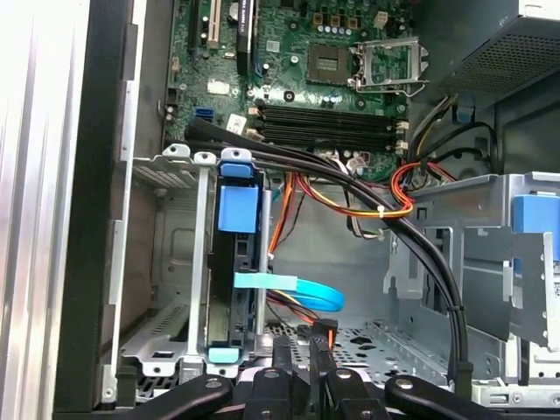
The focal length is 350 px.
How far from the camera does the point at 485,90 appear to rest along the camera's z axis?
33.8 cm

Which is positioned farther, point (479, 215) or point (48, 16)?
point (48, 16)

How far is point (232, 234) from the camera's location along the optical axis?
0.204m

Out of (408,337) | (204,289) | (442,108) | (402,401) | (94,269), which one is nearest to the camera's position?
(402,401)

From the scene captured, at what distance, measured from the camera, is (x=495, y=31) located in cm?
24.6

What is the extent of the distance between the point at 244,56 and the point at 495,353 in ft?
0.936

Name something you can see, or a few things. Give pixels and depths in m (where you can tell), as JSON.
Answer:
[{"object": "flat blue data cable", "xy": [297, 290]}, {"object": "disk", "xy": [239, 210], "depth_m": 0.201}]

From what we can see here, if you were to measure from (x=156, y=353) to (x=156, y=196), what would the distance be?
0.574ft

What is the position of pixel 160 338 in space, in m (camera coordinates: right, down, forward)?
(-0.079, 0.082, 0.228)

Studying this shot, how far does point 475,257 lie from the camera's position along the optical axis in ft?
0.793

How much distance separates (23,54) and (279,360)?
1.305 ft

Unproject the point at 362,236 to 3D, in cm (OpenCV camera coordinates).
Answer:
(7.6, 2.1, 32.1)

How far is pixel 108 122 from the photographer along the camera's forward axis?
180mm

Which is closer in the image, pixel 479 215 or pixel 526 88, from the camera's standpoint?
pixel 479 215

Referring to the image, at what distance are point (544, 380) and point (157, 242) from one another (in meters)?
0.323

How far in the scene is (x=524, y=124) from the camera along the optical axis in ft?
1.121

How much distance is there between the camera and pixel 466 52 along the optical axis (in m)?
0.279

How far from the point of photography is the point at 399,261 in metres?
0.311
